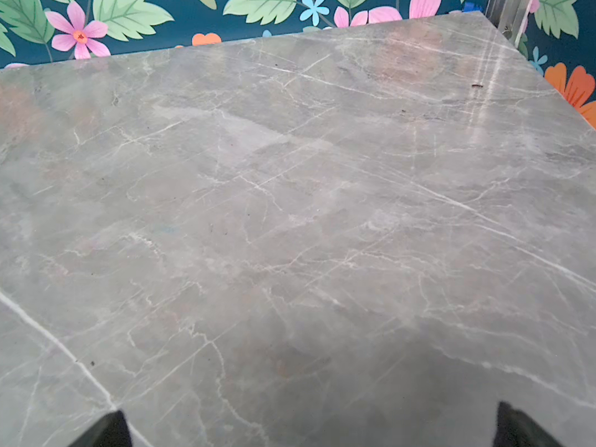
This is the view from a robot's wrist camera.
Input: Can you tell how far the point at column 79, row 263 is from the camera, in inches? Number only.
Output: 9.0
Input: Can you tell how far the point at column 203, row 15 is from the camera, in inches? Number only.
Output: 15.8
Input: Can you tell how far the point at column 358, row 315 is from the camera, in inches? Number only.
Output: 7.6
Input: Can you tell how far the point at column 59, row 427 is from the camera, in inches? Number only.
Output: 6.8
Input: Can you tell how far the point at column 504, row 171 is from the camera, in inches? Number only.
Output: 9.7
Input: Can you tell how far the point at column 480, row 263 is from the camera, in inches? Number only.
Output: 8.1
